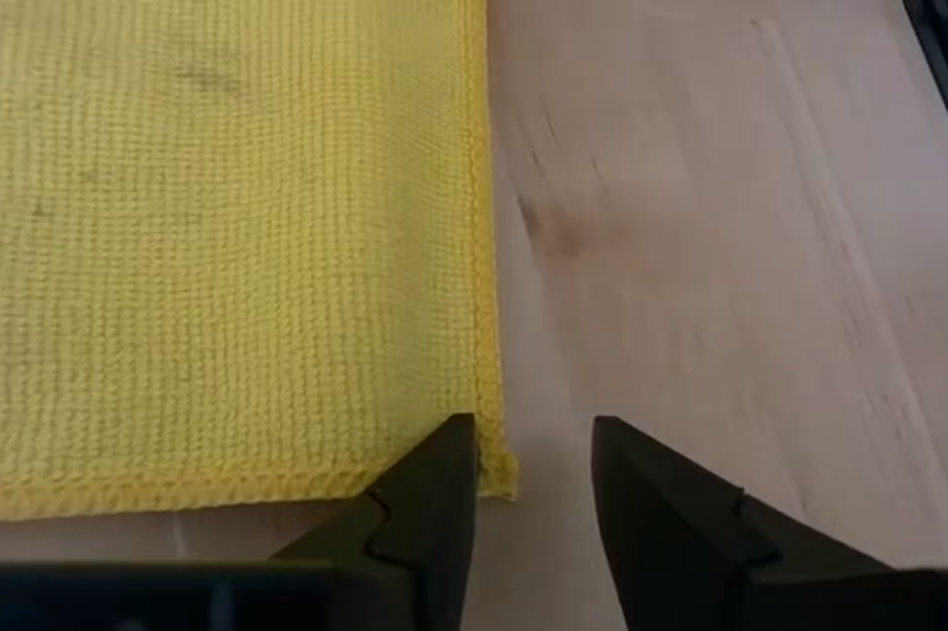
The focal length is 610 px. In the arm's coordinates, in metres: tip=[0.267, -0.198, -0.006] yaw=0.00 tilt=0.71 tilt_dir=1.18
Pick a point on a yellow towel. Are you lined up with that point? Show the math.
Yellow towel: at (187, 242)
Going straight down, the gripper lands at: (534, 453)
Offset right in the image ≈ -0.064 m
Offset up in the image ≈ 0.036 m
Image right, in the arm's axes = (cos(yaw), sin(yaw)) = (cos(0.00), sin(0.00)) = (1.000, 0.000)
Image up, in the arm's axes = (-sin(yaw), cos(yaw)) = (0.000, 1.000)
Move = offset right × image right + offset up × image up = -0.064 × (1.000, 0.000) + 0.036 × (0.000, 1.000) = (-0.064, 0.036) m
Goal = tip + move = (0.267, -0.198) + (-0.064, 0.036) = (0.203, -0.162) m
Distance to move = √((-0.064)² + 0.036²) = 0.073 m
Lined up (within 0.02 m)? 0.073 ≥ 0.02, so no
